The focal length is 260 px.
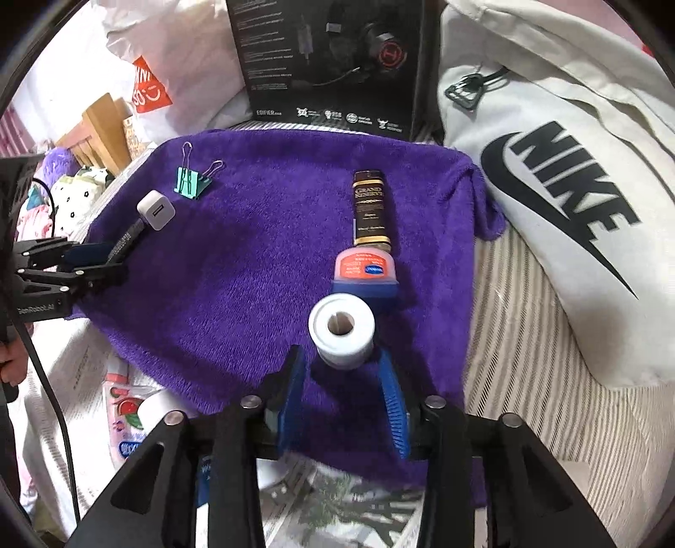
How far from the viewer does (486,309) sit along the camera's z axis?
150mm

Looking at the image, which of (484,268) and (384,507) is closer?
(384,507)

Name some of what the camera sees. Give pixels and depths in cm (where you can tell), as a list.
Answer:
- pale drawstring bag (569, 189)
- white cylinder (341, 333): 11.6 cm
- dark brown bottle (370, 209): 17.1 cm
- striped bed (519, 337): 13.8 cm
- small pink-labelled jar (364, 270): 13.7 cm

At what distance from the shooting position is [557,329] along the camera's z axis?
137 millimetres

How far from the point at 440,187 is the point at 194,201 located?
21.3cm

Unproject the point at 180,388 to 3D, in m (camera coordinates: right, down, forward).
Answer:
(-0.075, 0.047, 0.096)

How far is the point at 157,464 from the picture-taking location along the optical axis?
43 millimetres

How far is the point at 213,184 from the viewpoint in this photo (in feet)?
0.71

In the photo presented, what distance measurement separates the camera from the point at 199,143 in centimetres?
22.0

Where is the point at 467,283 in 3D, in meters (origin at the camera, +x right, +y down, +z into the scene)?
(0.061, -0.002, 0.118)

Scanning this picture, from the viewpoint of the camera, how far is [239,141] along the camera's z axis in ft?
0.69

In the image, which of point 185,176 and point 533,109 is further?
point 185,176

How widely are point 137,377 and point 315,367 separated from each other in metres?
0.14

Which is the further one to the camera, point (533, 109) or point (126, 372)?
point (126, 372)

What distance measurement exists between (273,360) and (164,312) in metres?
0.09

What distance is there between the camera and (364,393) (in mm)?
125

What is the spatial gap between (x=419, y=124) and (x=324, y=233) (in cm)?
17.8

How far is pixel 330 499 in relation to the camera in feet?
0.33
